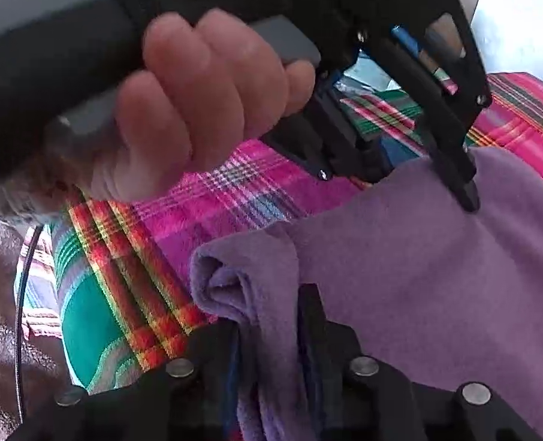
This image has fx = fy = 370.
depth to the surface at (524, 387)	10.3 cm
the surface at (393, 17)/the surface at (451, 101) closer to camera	the surface at (393, 17)
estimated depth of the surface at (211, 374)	7.9 cm
